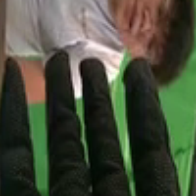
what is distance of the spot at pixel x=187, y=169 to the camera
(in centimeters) 161.6 centimeters
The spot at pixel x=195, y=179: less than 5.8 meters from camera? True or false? True
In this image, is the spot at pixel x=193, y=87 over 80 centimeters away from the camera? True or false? True
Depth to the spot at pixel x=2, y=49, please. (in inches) 19.0 inches
